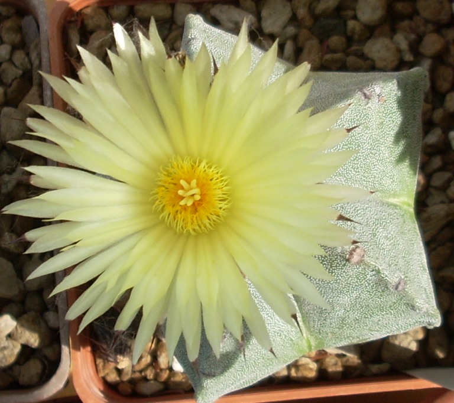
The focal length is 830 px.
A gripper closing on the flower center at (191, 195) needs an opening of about 12 millimeters.
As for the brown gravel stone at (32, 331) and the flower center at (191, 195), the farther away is the brown gravel stone.
